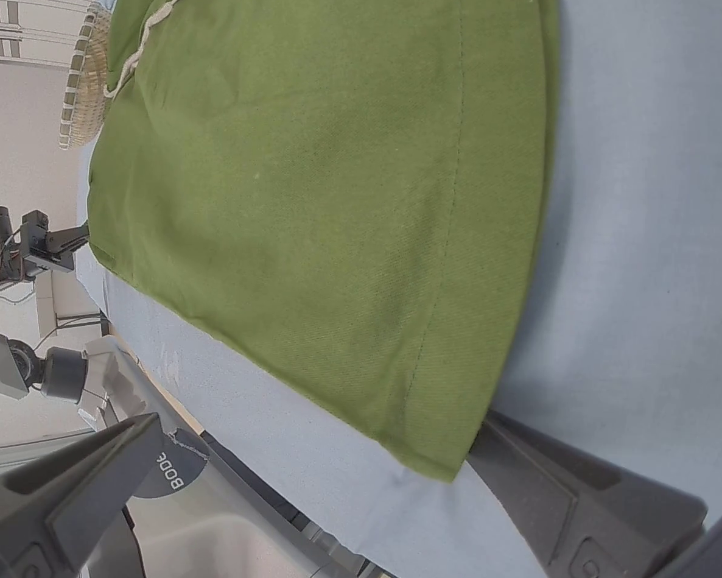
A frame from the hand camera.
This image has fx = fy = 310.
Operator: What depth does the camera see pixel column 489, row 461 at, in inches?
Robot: 3.1
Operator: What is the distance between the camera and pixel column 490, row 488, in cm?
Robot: 7.8
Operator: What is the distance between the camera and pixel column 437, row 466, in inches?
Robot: 3.4
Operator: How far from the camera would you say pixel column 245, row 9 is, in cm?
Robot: 12.1
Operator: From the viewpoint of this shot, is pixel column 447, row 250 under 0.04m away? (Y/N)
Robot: N.
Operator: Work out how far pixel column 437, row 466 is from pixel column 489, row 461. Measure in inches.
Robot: 0.6
